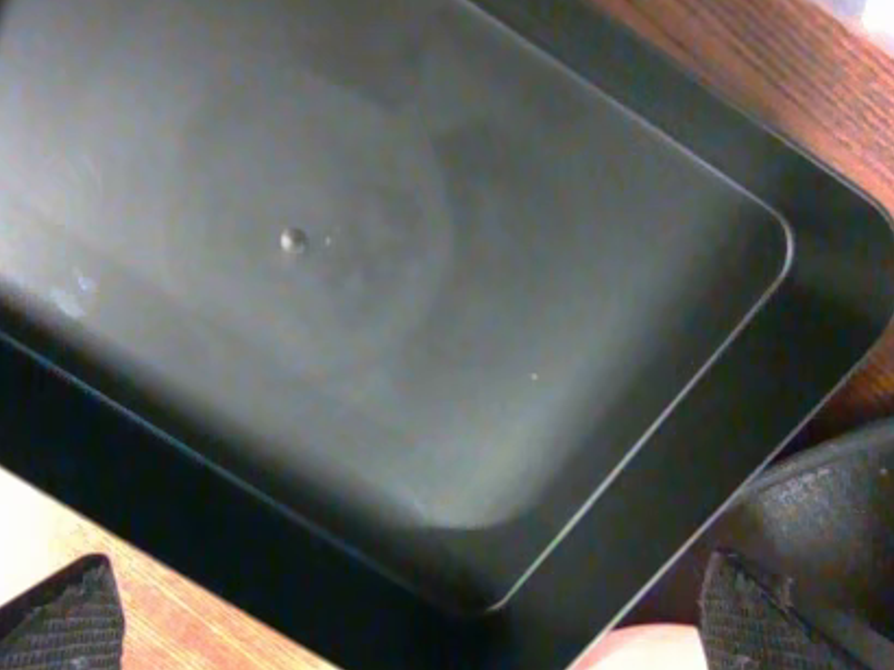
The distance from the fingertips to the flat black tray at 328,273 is 141 mm.
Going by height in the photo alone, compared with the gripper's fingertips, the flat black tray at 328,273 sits higher.
